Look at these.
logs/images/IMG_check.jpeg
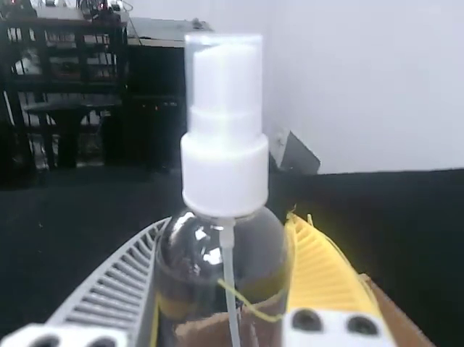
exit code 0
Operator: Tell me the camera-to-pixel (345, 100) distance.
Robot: 1155 millimeters.
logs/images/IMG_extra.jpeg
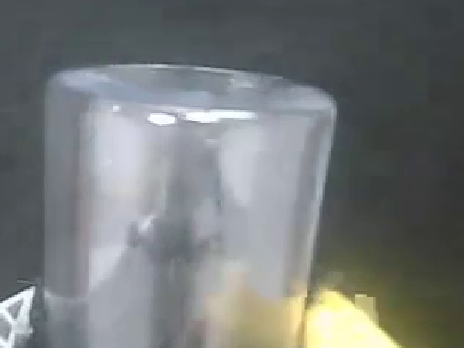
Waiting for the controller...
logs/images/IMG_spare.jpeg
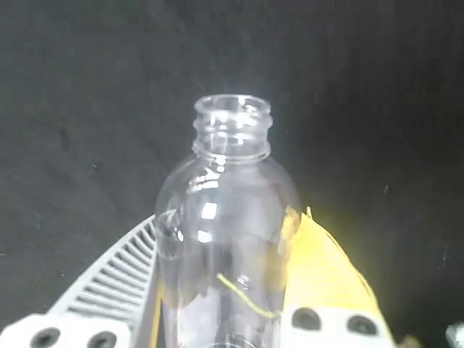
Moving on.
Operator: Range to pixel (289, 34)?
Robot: 183 millimeters.
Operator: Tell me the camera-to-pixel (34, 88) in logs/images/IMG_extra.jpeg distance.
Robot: 170 millimeters.
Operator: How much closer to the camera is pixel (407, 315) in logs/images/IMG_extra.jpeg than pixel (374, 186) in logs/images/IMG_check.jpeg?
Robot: 318 millimeters.
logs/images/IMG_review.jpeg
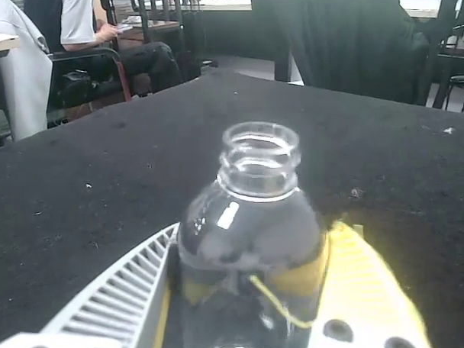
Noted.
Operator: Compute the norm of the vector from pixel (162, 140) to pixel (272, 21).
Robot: 401 millimeters.
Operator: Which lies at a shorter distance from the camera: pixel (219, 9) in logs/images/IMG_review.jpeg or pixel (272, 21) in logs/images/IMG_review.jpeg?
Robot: Pixel (272, 21) in logs/images/IMG_review.jpeg.
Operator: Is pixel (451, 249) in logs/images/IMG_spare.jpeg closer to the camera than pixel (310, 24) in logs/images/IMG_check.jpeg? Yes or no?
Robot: Yes.
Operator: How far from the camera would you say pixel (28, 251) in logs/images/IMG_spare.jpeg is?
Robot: 242 millimeters.
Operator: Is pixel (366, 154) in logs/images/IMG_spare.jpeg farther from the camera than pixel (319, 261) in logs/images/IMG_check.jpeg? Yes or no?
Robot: Yes.
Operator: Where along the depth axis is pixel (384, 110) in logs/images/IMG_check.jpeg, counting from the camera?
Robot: 991 millimeters.
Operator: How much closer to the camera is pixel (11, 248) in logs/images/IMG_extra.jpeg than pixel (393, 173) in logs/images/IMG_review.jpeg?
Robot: 117 millimeters.
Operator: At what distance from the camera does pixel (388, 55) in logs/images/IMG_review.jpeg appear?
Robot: 774 millimeters.
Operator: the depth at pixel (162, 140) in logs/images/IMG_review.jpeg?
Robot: 353 millimeters.
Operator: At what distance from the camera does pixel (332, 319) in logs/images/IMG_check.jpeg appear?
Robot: 75 millimeters.
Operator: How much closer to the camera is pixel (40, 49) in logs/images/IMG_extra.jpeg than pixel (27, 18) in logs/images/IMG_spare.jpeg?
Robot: 40 millimeters.
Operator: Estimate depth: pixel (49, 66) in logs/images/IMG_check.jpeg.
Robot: 1024 millimeters.
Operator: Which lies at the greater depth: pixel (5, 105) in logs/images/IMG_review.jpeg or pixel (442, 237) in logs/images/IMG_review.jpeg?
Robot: Pixel (5, 105) in logs/images/IMG_review.jpeg.
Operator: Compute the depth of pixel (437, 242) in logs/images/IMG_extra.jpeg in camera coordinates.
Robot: 195 millimeters.
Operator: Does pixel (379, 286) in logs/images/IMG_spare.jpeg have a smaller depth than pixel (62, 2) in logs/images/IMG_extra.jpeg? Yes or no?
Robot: No.
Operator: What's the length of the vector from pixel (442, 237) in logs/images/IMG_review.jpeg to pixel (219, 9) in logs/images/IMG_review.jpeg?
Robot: 2068 millimeters.
